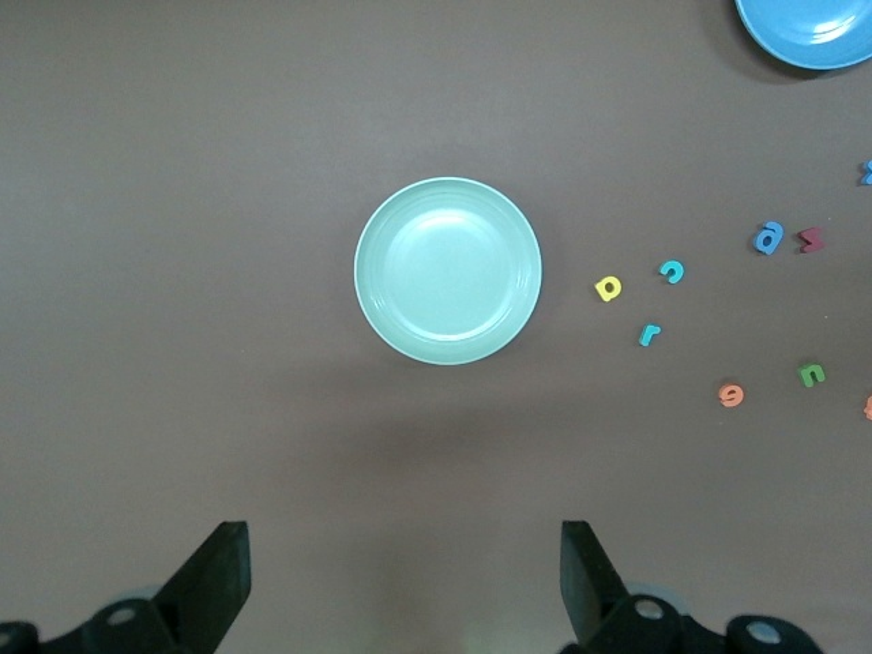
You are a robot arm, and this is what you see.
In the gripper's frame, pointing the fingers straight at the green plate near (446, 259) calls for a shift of 2 cm right and 11 cm up.
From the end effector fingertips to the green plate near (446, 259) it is 43 cm.
